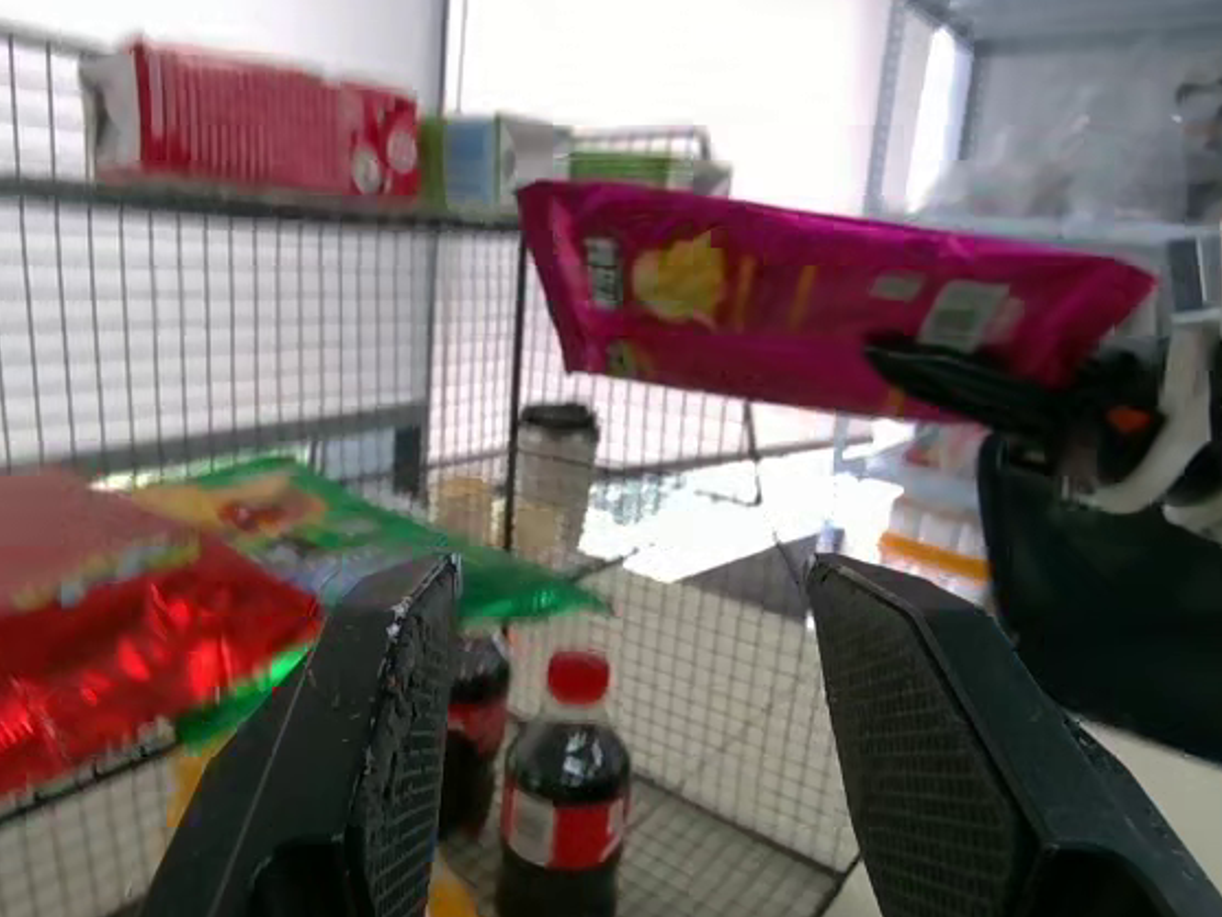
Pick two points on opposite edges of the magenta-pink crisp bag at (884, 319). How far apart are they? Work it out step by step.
Real size ≈ 22.1 cm
Edges: (538, 270), (1090, 349)
Size in pixels = √((1090 - 538)² + (349 - 270)²) = 558 px
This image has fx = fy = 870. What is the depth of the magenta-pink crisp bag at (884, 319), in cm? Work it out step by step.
Depth = focal length · real size / size in pixels = 870 · 22.1 / 558 = 34.5 cm
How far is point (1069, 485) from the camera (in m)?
0.350
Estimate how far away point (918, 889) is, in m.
0.074
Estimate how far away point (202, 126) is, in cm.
28.0
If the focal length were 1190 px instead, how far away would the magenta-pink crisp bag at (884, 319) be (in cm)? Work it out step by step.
Depth = focal length · real size / size in pixels = 1190 · 22.1 / 558 = 47.1 cm
